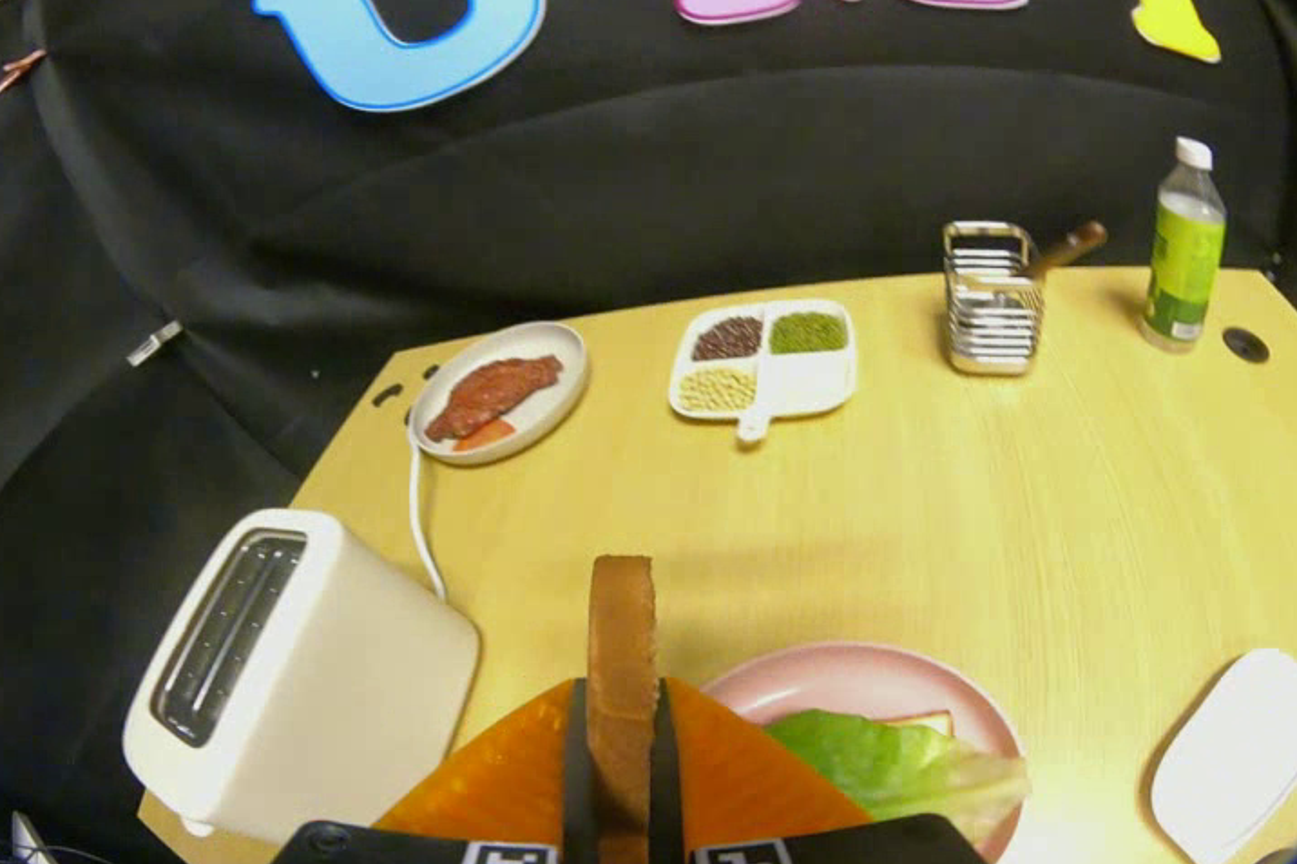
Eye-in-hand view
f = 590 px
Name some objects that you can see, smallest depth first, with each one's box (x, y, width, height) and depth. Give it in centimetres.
- white toaster: [123, 509, 355, 333]; 23.1 cm
- pink plate: [705, 641, 318, 223]; 26.3 cm
- metal wire basket: [944, 221, 99, 154]; 36.5 cm
- white divided dish: [667, 299, 190, 145]; 45.1 cm
- white divided dish: [408, 322, 181, 144]; 55.1 cm
- cooked meat: [426, 355, 136, 87]; 57.1 cm

